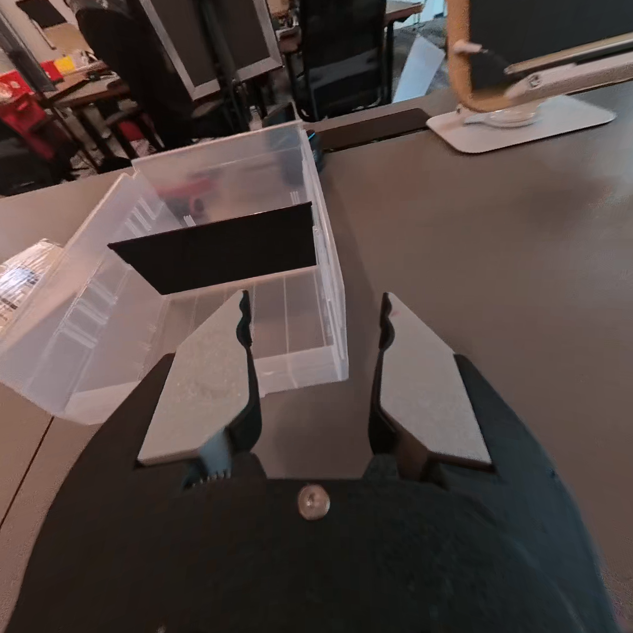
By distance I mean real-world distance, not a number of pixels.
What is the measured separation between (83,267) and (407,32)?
6.572m

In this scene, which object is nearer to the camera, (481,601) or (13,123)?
(481,601)

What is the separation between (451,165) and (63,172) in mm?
2509

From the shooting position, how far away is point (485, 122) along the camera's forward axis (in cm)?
43.1

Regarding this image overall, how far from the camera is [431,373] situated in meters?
0.083

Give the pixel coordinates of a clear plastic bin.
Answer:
(318, 267)

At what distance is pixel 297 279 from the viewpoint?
0.292 metres

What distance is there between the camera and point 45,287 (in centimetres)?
19.2

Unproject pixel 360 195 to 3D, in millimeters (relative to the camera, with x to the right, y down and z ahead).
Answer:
(63, -172, 379)

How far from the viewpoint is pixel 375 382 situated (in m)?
0.080

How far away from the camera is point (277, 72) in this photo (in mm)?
3476

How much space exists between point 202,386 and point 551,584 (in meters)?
0.083

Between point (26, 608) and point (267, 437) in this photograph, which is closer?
point (26, 608)

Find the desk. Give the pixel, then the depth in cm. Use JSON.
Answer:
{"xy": [479, 256], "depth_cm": 27.1}

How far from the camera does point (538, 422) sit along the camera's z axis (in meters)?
0.175

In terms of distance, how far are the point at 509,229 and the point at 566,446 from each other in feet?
0.722

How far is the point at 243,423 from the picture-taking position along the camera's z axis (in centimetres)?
7.0

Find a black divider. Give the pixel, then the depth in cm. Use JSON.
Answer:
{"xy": [222, 253], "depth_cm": 26.9}

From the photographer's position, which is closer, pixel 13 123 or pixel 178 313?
pixel 178 313

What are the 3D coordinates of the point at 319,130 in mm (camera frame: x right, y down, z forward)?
(7, -389, 554)
